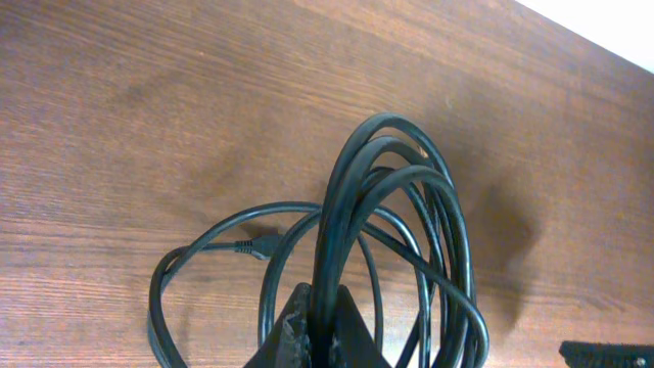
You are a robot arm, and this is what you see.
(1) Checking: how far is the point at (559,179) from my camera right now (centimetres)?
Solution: 45.8 centimetres.
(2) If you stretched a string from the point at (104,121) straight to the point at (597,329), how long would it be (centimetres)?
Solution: 61.8 centimetres.
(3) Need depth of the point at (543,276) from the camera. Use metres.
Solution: 0.417 metres.
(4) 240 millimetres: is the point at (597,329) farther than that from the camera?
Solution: Yes.
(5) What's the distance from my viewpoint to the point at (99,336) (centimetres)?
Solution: 23.4 centimetres.
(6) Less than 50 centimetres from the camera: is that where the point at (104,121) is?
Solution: Yes.
